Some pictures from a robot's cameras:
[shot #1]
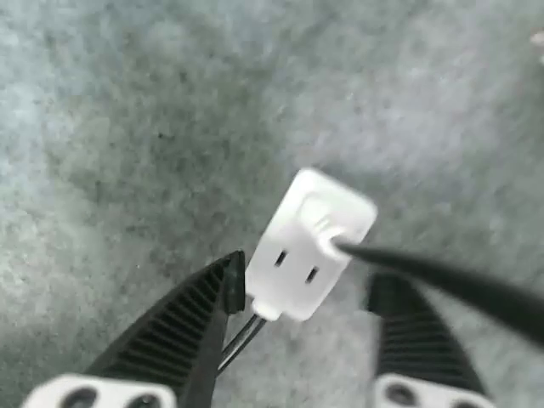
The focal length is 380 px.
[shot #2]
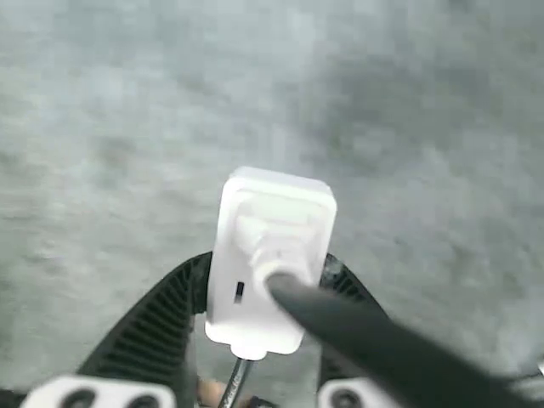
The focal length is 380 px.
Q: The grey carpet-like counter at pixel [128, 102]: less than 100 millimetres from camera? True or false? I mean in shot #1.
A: false
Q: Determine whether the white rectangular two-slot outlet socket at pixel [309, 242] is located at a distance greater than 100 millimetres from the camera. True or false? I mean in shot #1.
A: true
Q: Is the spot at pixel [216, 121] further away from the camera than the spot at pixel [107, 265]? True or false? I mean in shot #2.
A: false
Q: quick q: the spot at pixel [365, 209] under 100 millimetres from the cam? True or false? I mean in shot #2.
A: false
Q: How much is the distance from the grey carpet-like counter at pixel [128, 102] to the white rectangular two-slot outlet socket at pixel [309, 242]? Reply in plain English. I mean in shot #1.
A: I get 89 millimetres.
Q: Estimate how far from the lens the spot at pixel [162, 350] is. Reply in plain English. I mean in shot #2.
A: Roughly 87 millimetres from the viewpoint.
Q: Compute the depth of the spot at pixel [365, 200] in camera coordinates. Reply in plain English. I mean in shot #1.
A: Looks like 144 millimetres.
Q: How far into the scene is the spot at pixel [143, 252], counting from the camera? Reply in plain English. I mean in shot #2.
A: 203 millimetres.
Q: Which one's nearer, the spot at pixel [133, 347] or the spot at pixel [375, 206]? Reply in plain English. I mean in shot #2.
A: Looks like the spot at pixel [133, 347].
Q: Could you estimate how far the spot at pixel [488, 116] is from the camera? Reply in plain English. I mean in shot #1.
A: Looks like 137 millimetres.
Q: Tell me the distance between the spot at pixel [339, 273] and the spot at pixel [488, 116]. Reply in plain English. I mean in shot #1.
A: Roughly 77 millimetres.
